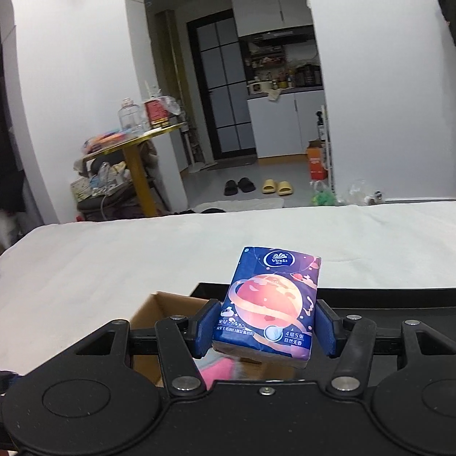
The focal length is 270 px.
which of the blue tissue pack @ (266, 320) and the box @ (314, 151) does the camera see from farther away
The more distant is the box.
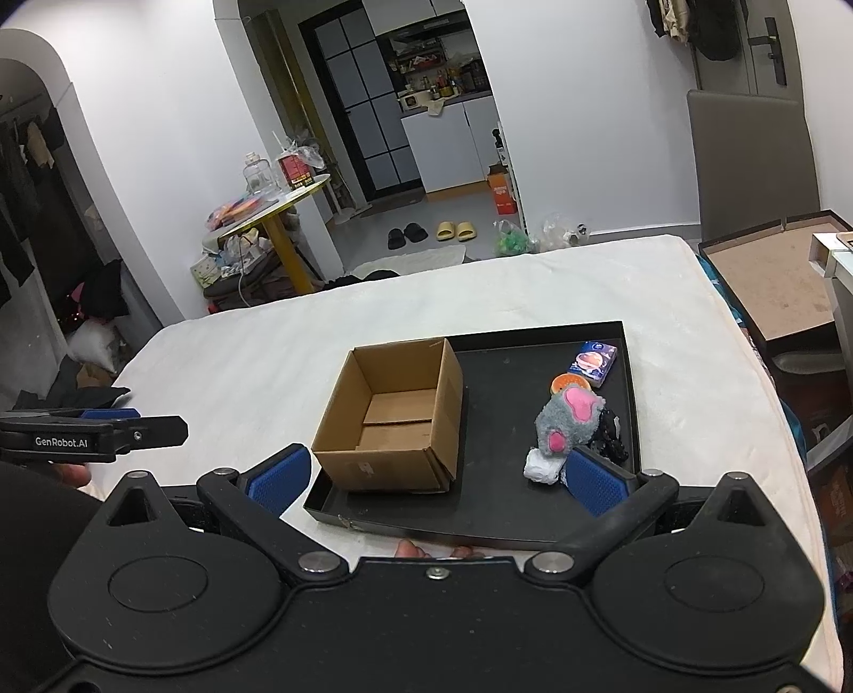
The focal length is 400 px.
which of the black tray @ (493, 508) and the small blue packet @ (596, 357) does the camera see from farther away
The more distant is the small blue packet.
